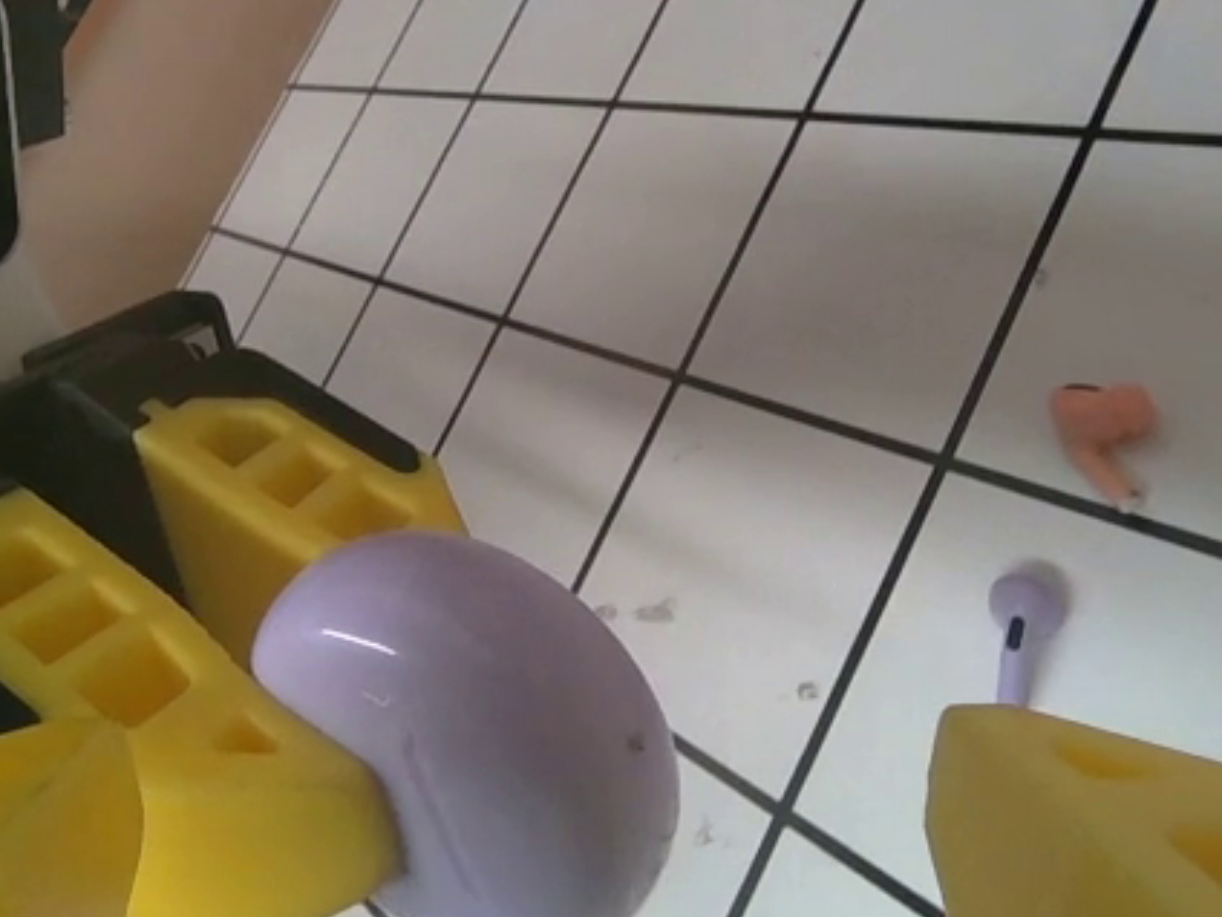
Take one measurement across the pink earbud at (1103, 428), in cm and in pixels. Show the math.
True size: about 2.5 cm
Endpoints: (1103, 387), (1103, 494)
Size in the image = 494 - 387 = 107 px
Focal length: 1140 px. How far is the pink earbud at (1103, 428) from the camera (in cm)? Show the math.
Depth = focal length * true size / size in the image = 1140 * 2.5 / 107 = 26.6 cm
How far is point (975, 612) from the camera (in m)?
0.28
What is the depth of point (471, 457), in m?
0.43
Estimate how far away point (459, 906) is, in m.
0.12
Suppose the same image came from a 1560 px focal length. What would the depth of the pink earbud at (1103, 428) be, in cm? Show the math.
Depth = focal length * true size / size in the image = 1560 * 2.5 / 107 = 36.4 cm
